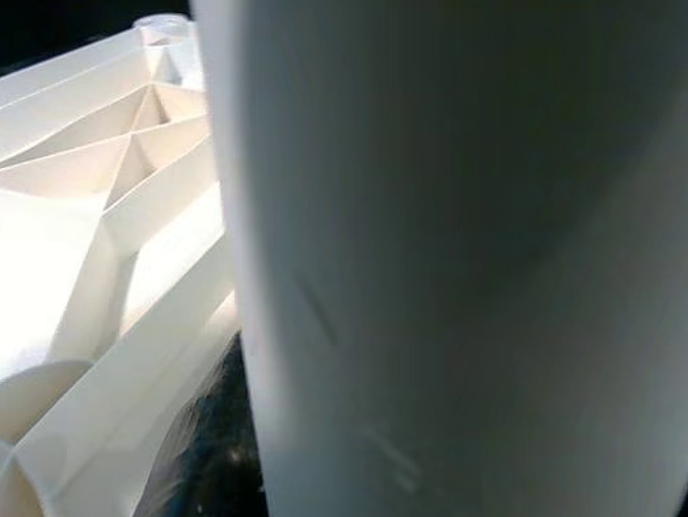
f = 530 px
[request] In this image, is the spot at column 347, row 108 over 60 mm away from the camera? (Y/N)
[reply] N
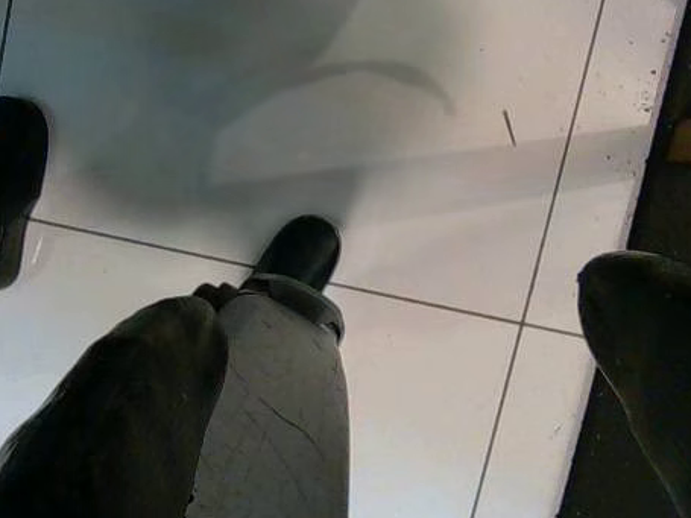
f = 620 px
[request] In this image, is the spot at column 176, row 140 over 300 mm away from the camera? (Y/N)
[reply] Y
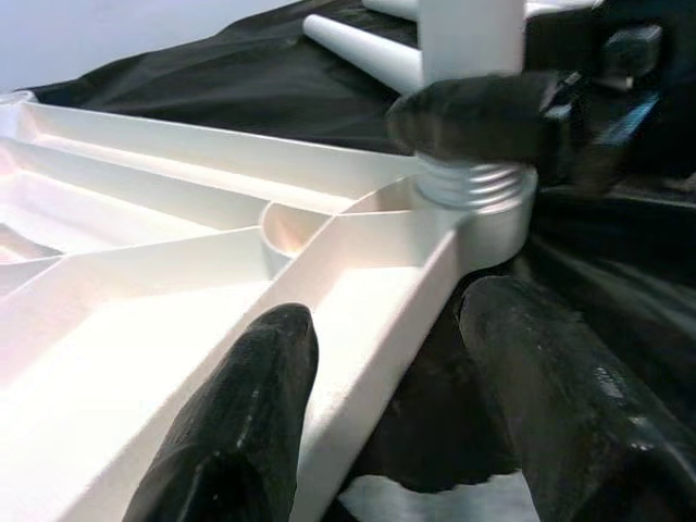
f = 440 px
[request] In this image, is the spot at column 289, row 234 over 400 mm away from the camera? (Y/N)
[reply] N
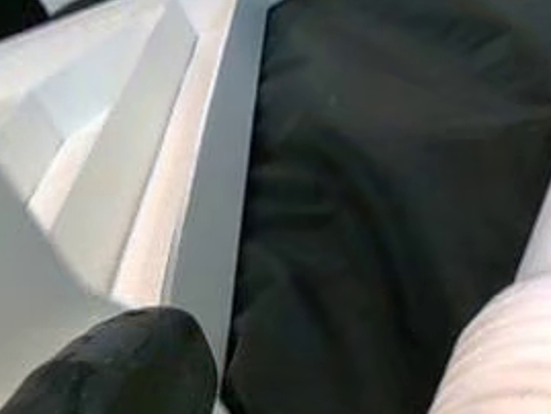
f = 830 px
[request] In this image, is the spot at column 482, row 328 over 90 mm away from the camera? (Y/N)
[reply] Y
